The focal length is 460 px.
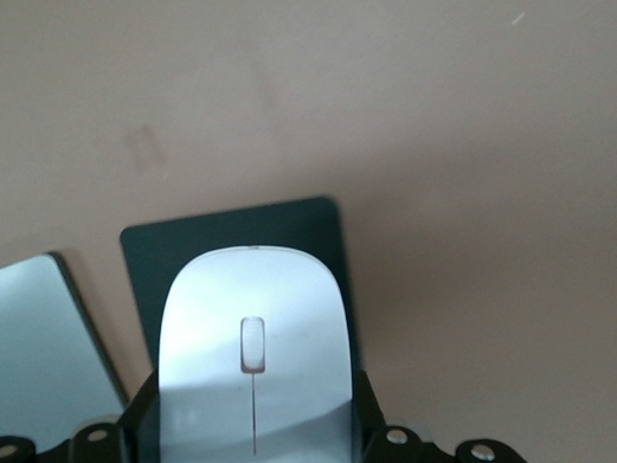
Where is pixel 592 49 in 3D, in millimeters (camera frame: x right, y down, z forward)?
(182, -117, 296)

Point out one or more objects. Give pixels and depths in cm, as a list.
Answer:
- glossy white oval mouse (255, 373): 13.2 cm

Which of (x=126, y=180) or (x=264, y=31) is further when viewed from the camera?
(x=126, y=180)

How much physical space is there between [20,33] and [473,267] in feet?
1.159

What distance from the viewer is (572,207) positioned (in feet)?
1.054

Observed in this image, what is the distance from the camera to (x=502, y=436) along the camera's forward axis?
36.4 centimetres

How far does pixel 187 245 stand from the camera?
0.331 metres

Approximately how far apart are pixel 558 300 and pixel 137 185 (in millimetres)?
312

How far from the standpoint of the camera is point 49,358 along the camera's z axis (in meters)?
0.344

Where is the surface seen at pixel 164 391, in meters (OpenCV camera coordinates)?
(-0.042, 0.046, 0.132)

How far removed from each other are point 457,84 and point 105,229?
26.6 centimetres

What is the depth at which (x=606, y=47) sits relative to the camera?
0.972 feet

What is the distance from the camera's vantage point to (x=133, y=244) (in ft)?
1.088

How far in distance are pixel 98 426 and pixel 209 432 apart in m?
0.030

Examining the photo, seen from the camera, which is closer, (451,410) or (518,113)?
(518,113)

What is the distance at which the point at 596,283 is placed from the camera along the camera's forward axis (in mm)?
334

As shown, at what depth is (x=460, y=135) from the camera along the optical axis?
0.311m

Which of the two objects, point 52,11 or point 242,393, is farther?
point 52,11
